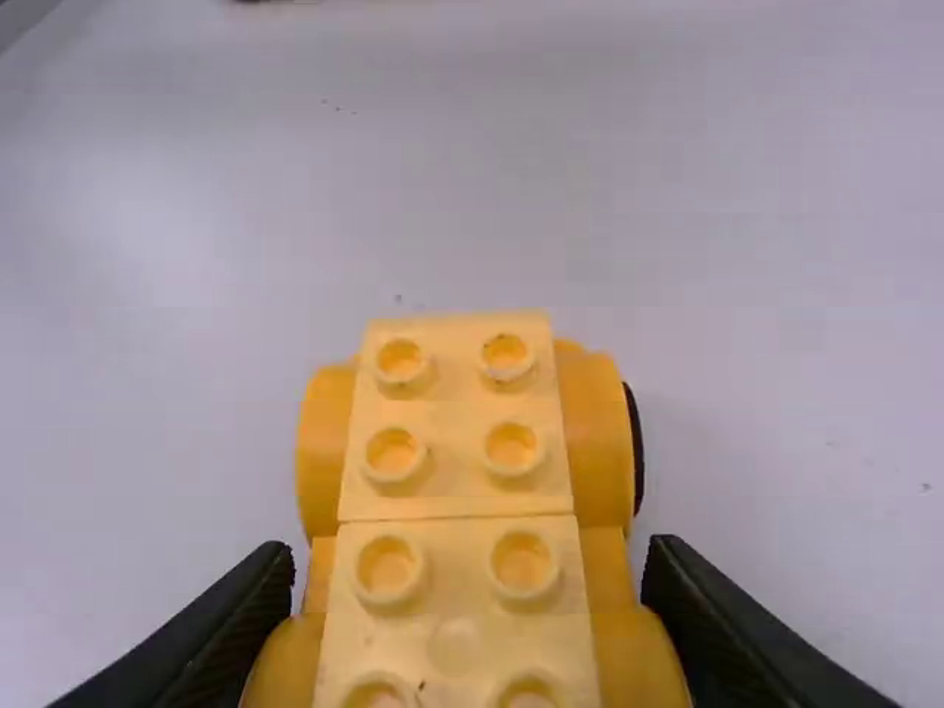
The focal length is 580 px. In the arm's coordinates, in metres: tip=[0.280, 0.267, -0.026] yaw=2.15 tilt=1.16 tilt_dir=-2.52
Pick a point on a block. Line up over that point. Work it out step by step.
Block: at (460, 612)
Where the gripper would land: (478, 572)
Offset right in the image ≈ 0.000 m
Offset up in the image ≈ -0.013 m
Image right, in the arm's axes = (cos(yaw), sin(yaw)) = (cos(2.15), sin(2.15)) = (-0.547, 0.837)
Image up, in the arm's axes = (-sin(yaw), cos(yaw)) = (-0.837, -0.547)
Move = offset right × image right + offset up × image up = 0.000 × (-0.547, 0.837) + (-0.013) × (-0.837, -0.547) = (0.011, 0.007) m
Target = tip + move = (0.280, 0.267) + (0.011, 0.007) = (0.291, 0.274) m
Length of the move = √(0.011² + 0.007²) = 0.013 m
Already lined up (within 0.02 m)? 0.013 < 0.02, so yes
